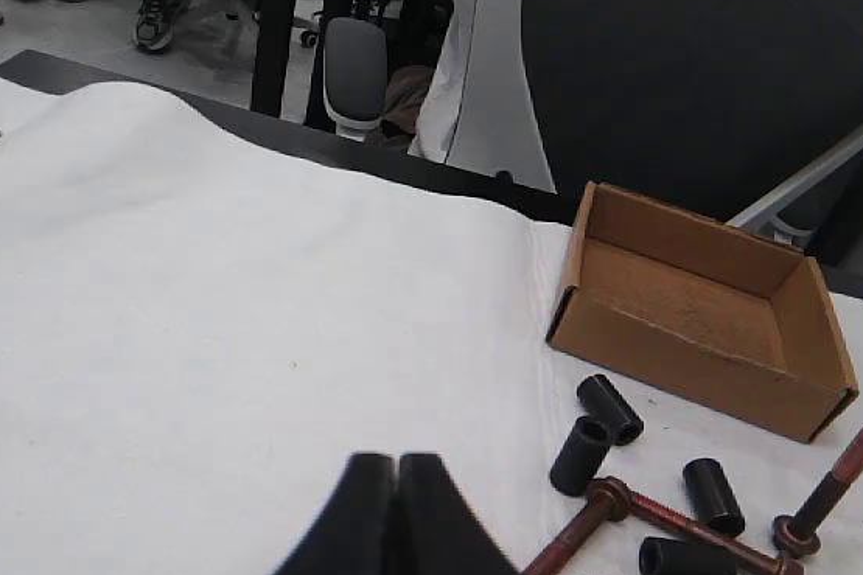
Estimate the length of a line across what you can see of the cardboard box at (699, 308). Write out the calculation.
Real size ~ 15.6 cm
Opposite edges: (567, 259), (851, 365)
Size in pixels = sqrt((851 - 567)**2 + (365 - 259)**2) = 303 px
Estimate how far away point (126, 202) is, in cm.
44.3
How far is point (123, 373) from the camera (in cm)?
33.5
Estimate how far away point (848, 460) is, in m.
0.315
